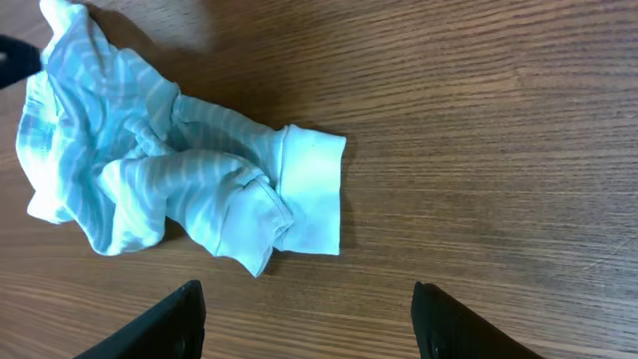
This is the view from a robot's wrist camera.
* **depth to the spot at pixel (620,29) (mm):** 125
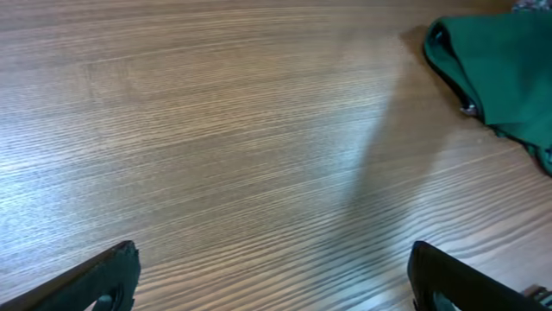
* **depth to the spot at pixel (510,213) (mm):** 446
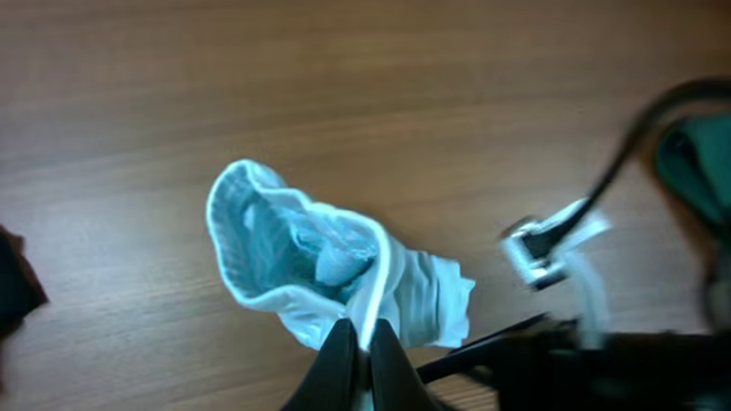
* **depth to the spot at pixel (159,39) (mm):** 368
